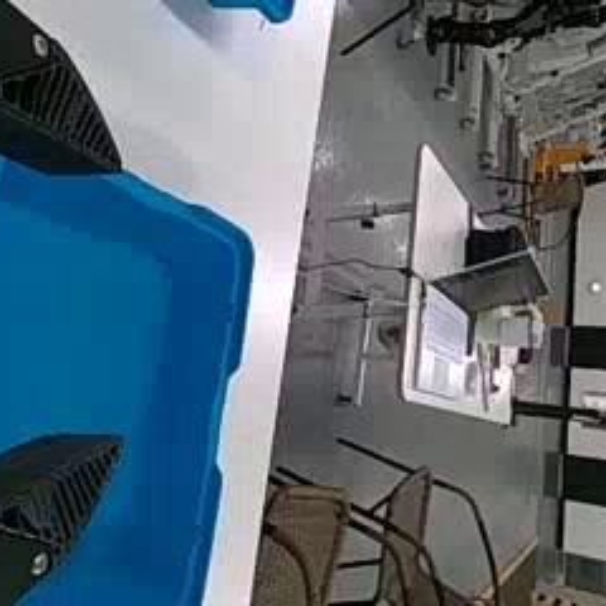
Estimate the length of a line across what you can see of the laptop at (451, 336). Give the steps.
Physical size ≈ 35.5 cm
Edge pixels: (417, 384), (512, 254)
Apparent size = √((512 − 417)² + (384 − 254)²) = 161 px
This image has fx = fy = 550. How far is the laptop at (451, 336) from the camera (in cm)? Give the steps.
Distance from the camera = focal length × physical size / apparent size = 550 × 35.5 / 161 = 121.3 cm
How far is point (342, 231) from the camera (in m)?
2.458
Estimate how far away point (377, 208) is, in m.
1.416
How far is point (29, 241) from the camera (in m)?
0.382
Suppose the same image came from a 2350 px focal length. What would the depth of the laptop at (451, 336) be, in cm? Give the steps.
Distance from the camera = focal length × physical size / apparent size = 2350 × 35.5 / 161 = 518.2 cm
